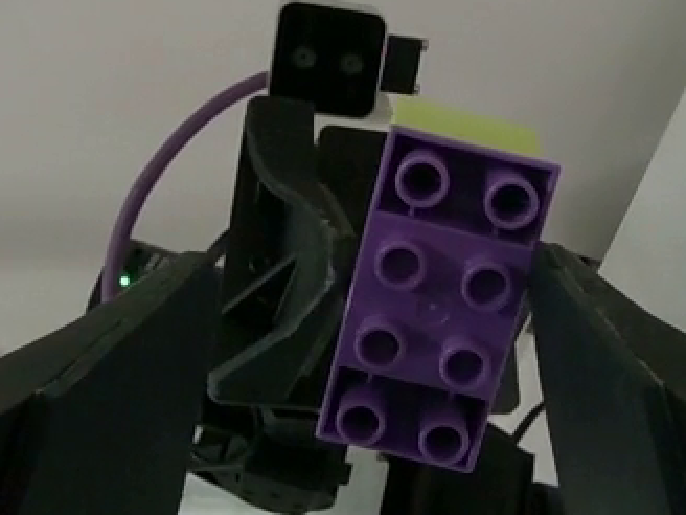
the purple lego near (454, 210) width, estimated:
31 mm.
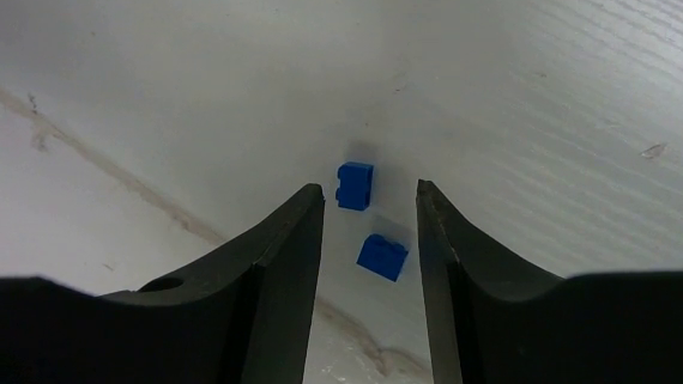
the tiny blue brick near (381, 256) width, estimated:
16 mm.
